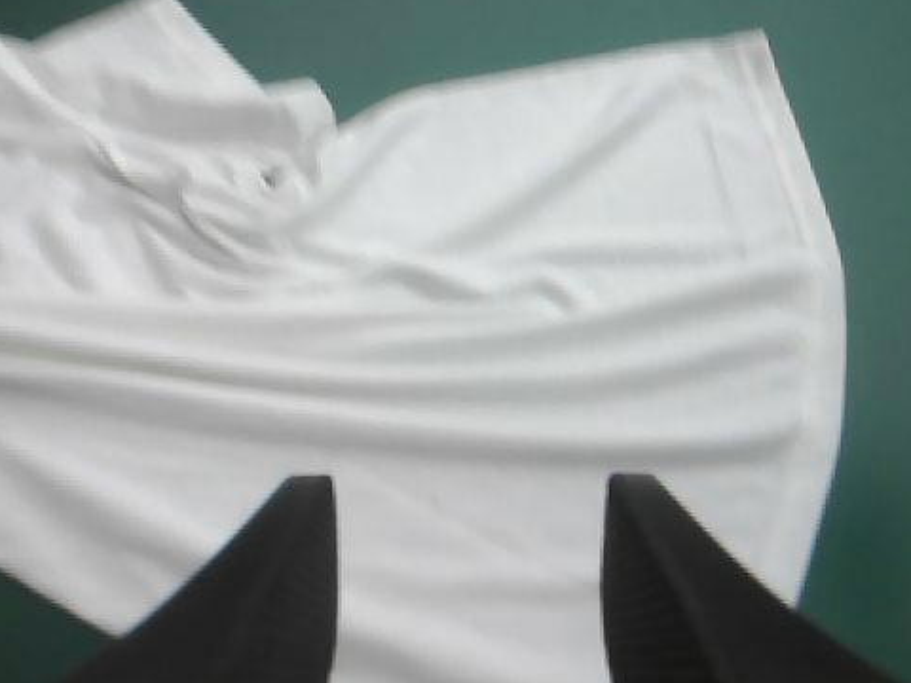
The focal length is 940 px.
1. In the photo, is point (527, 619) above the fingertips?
no
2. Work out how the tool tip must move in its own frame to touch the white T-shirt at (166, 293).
left: 15.1 centimetres; down: 9.6 centimetres; forward: 34.3 centimetres
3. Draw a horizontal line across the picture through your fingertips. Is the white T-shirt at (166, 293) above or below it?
above
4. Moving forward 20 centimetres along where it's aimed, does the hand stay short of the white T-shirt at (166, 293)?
yes
